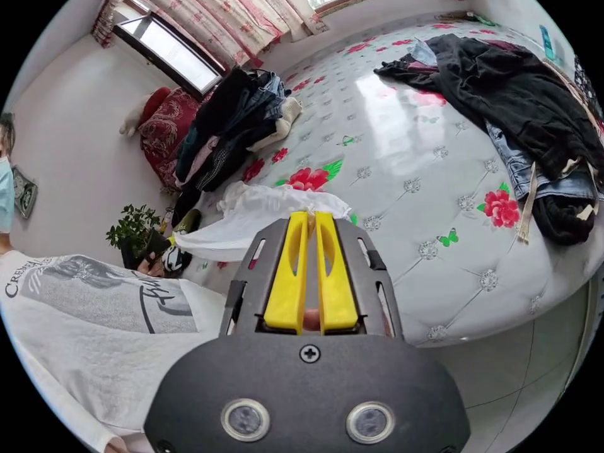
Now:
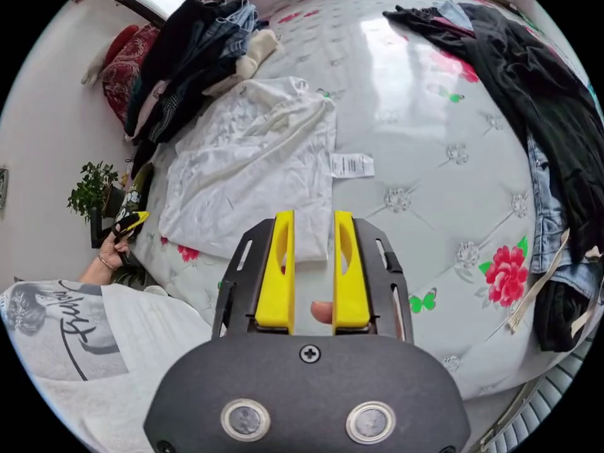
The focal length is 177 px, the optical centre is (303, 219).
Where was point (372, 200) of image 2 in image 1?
[396, 191]
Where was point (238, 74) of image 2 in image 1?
[277, 133]
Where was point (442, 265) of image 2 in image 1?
[452, 213]
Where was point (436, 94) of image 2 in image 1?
[421, 122]
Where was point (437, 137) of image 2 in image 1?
[427, 147]
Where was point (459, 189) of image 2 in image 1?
[448, 170]
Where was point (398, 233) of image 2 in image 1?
[418, 203]
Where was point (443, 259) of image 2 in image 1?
[451, 210]
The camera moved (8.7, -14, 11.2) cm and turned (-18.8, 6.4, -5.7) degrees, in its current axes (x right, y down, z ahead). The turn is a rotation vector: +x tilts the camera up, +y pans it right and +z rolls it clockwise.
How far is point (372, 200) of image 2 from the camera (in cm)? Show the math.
Match in image 1: (396, 191)
Lens distortion: too large to triangulate
Estimated depth ≈ 24.9 cm
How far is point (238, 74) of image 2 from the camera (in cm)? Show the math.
Match in image 1: (277, 133)
Lens distortion: too large to triangulate
Estimated depth ≈ 49.0 cm
